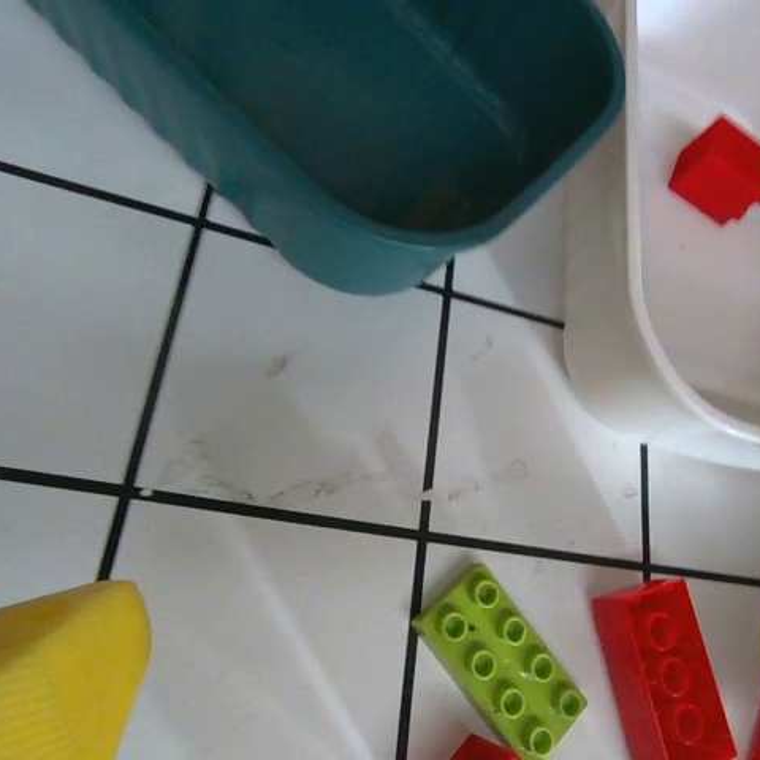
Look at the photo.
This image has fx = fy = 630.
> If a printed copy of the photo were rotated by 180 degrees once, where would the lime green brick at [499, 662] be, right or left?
Left
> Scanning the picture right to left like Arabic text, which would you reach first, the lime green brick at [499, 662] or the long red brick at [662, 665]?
The long red brick
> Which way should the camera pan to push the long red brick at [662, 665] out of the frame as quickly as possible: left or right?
Left
